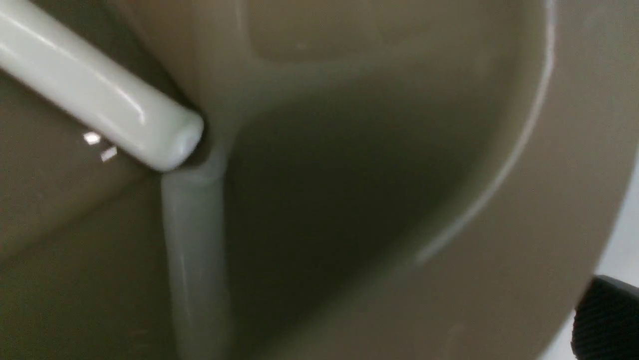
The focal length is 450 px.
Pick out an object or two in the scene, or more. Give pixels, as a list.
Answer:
- spoon (100, 100)

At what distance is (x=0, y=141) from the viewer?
0.098 m
